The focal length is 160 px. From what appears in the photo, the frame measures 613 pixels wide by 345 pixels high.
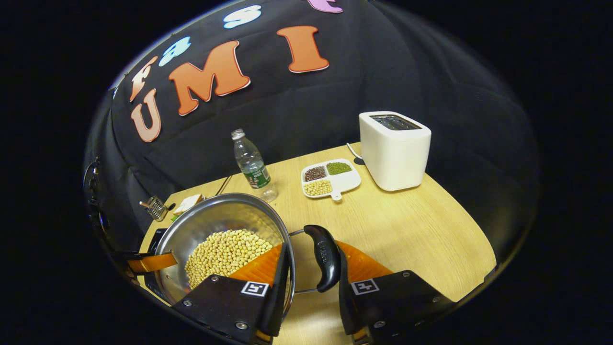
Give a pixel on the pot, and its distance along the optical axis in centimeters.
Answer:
[215, 220], 21.5 centimeters

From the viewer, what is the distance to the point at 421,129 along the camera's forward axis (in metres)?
0.243

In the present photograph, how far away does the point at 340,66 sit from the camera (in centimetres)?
43.3

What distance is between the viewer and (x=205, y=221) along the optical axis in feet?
0.689

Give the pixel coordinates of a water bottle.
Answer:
(251, 166)

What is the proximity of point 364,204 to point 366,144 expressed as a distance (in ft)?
0.593

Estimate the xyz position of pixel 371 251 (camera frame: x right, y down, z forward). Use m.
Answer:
(0.112, 0.149, 0.222)

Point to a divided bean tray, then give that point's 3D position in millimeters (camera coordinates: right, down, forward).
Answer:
[330, 175], at (64, -5, 420)

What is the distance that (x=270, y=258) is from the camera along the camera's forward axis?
0.341 ft

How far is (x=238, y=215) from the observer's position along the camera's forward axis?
20.9 cm

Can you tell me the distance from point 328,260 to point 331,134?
58.8cm

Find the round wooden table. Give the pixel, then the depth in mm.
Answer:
[407, 230], 232 mm

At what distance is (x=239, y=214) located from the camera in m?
0.208

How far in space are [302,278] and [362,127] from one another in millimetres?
415

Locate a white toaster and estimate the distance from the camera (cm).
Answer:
(395, 148), 25.7 cm

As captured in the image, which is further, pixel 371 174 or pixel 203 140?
pixel 203 140

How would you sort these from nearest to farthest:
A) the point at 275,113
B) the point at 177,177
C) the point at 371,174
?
the point at 371,174 → the point at 275,113 → the point at 177,177

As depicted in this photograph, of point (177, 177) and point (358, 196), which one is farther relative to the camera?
point (177, 177)

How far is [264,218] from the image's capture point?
0.183 meters

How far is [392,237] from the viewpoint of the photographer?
0.231 metres

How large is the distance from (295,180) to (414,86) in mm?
714

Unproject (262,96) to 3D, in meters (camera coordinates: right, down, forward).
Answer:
(-0.166, -0.336, 0.472)
